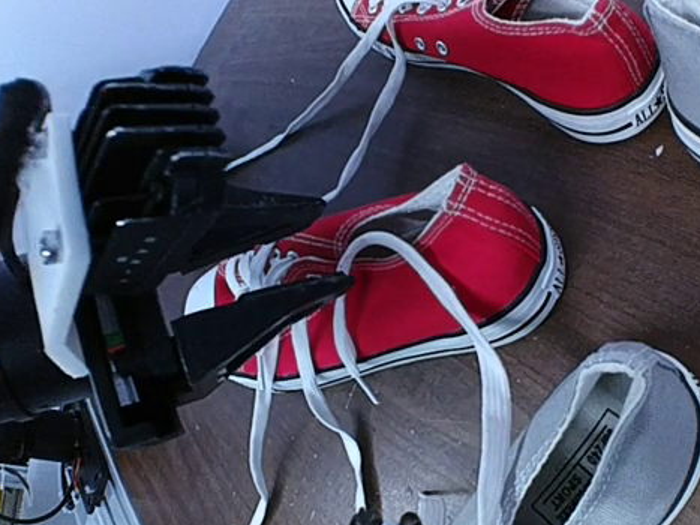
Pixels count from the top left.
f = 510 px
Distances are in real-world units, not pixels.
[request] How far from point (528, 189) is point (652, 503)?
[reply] About 153 mm
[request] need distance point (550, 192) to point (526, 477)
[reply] About 137 mm
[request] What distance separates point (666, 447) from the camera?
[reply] About 121 mm
